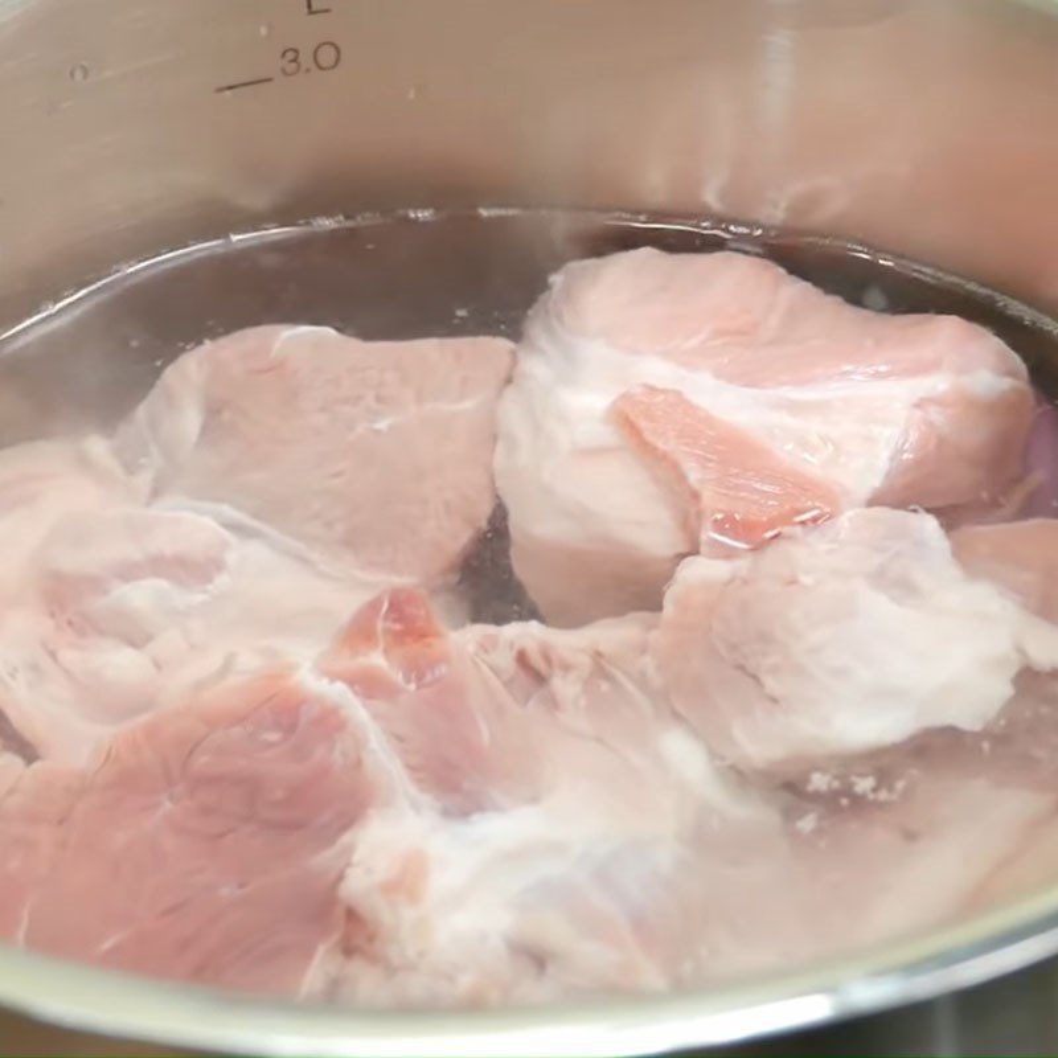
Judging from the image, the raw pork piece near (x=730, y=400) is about 9.5 cm long.
